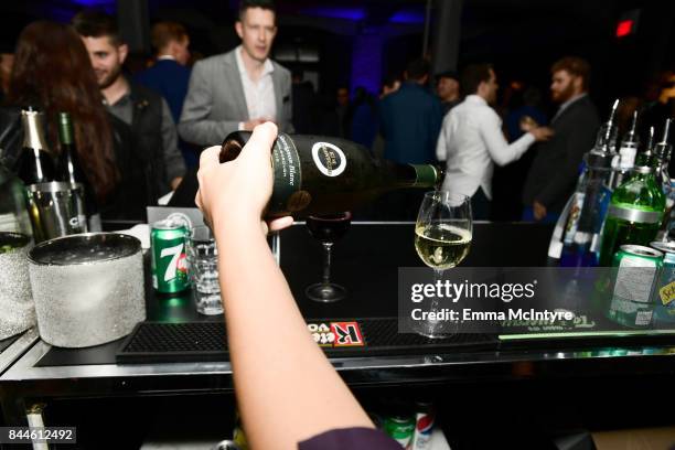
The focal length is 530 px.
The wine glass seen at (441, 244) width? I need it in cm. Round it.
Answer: Approximately 9 centimetres.
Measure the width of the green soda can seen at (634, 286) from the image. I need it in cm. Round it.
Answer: Approximately 6 centimetres.
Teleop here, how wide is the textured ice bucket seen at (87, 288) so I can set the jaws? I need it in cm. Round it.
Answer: Approximately 17 centimetres.
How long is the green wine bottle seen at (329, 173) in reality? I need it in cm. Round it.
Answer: Approximately 31 centimetres.
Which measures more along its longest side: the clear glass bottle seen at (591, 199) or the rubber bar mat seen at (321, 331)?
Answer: The rubber bar mat.
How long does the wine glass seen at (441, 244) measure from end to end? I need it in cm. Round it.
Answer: Approximately 23 centimetres.
